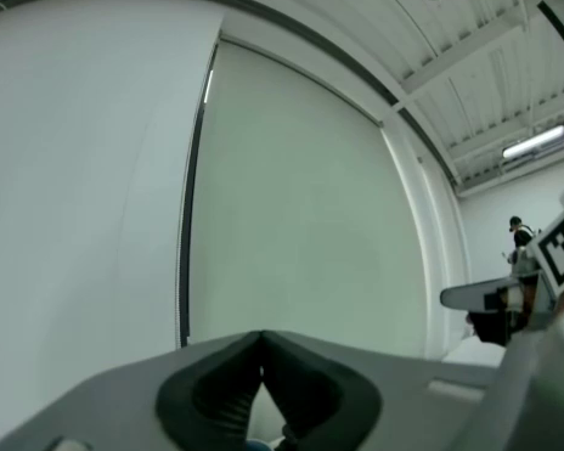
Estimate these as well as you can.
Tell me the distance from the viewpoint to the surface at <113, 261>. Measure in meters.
0.23

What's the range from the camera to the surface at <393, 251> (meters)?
1.04

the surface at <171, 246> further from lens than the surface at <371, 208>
Nope

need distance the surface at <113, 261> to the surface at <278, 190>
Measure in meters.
0.53

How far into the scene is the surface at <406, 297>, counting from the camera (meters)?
1.01

